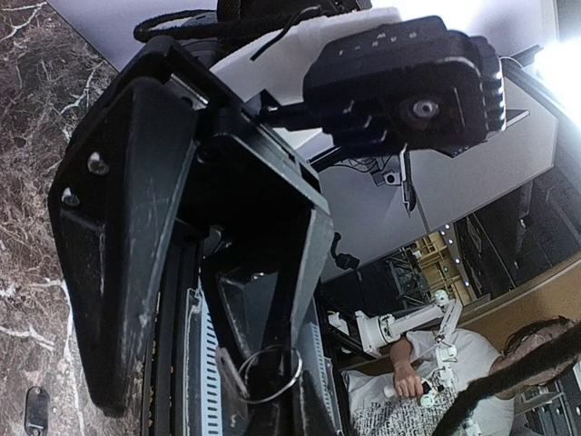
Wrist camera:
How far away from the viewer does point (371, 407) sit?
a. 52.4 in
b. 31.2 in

b. 31.2 in

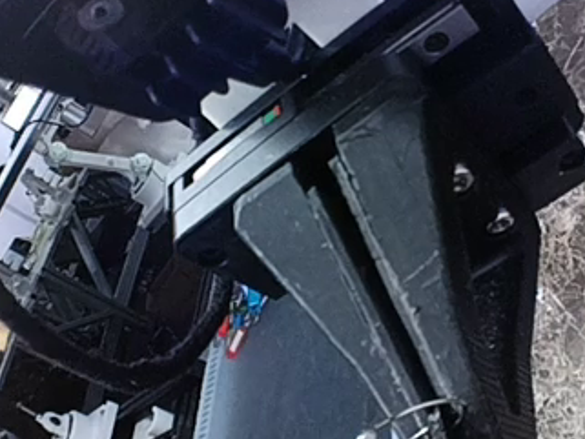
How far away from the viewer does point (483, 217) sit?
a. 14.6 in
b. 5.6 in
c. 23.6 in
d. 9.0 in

b. 5.6 in

